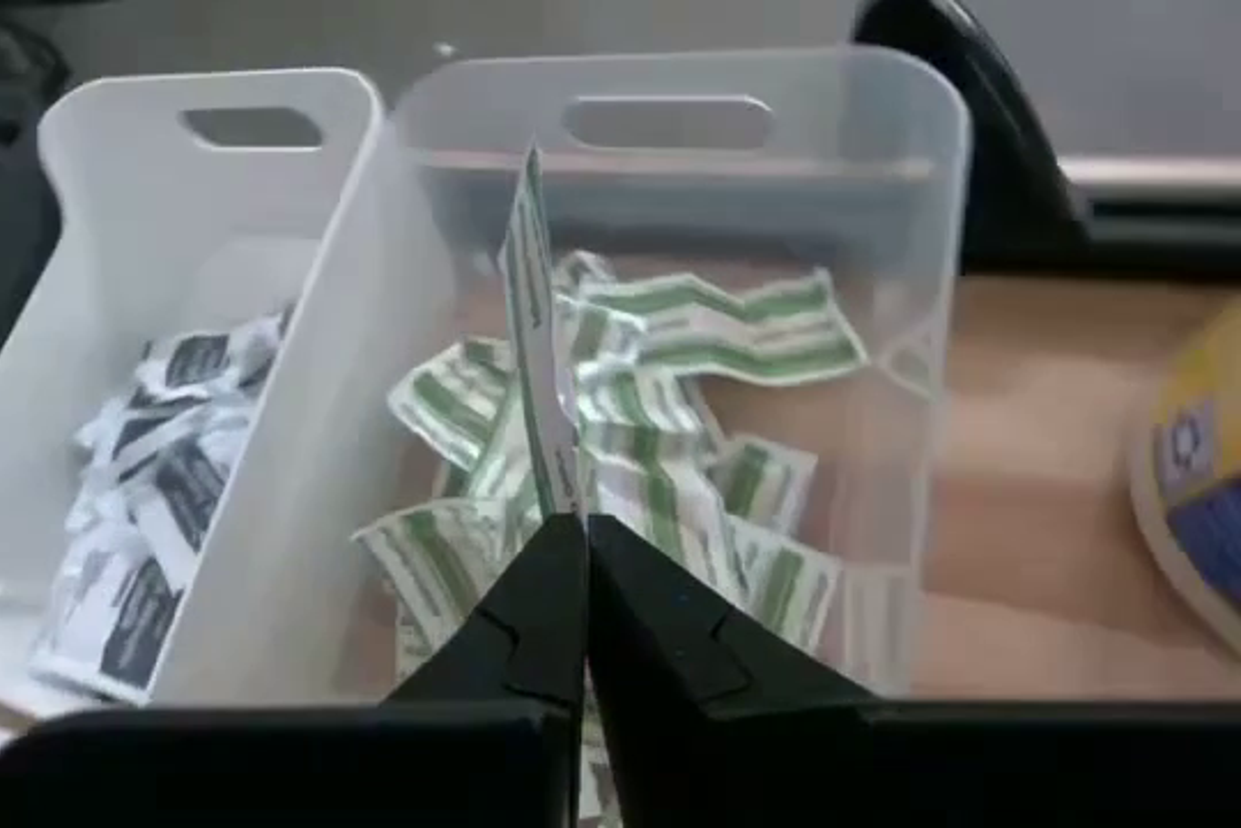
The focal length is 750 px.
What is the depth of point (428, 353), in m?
0.23
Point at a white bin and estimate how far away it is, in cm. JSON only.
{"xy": [196, 217], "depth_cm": 29.6}
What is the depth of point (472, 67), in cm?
19.7
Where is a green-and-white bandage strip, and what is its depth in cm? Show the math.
Position in the image: (764, 470)
Opposite edges: (707, 464), (806, 496)
Apparent size = sqrt((806 - 707)**2 + (496 - 464)**2) = 104 px
Real size ~ 2.7 cm
Depth = focal length * real size / apparent size = 750 * 2.7 / 104 = 19.5 cm
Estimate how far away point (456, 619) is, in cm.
18.7
